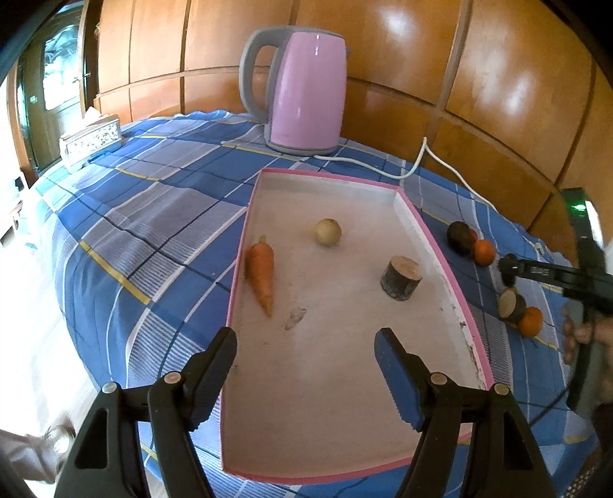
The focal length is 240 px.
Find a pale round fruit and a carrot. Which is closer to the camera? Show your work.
Pale round fruit: at (328, 231), depth: about 22.2 cm
Carrot: at (261, 274), depth: about 18.1 cm
Compare the depths: 18.1 < 22.2
Answer: carrot
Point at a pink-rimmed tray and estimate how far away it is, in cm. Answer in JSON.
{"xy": [430, 241], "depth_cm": 22.8}
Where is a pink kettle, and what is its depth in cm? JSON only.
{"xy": [303, 88], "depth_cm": 30.5}
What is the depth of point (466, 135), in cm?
38.7
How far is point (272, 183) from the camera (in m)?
0.28
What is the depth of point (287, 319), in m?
0.17
